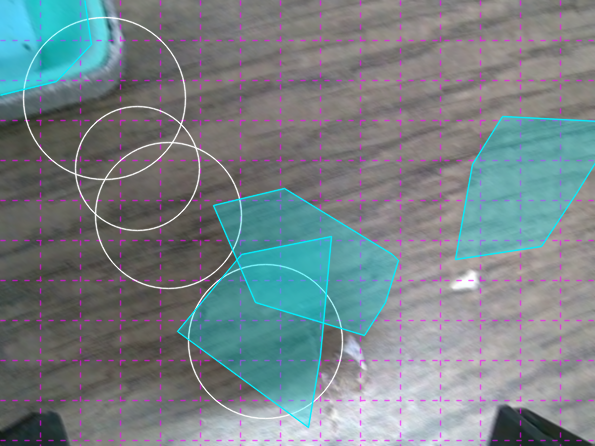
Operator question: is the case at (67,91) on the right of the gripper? No.
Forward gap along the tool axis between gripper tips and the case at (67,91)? 28 mm.
